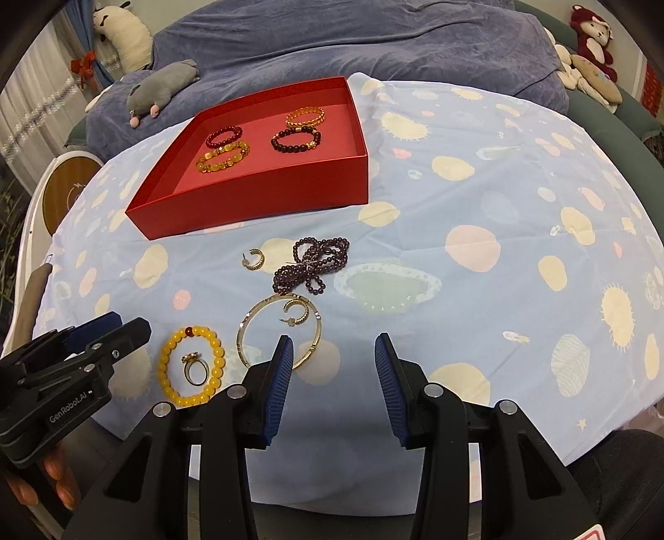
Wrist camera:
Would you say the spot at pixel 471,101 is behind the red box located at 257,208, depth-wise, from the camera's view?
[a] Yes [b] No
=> [a]
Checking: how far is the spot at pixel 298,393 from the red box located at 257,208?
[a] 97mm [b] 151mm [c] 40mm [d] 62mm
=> [b]
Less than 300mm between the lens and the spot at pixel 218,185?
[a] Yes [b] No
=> [a]
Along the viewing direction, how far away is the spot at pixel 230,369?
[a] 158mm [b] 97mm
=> [a]
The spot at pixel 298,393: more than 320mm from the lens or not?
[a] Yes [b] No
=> [b]
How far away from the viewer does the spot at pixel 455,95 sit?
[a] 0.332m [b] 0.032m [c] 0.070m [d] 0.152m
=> [a]
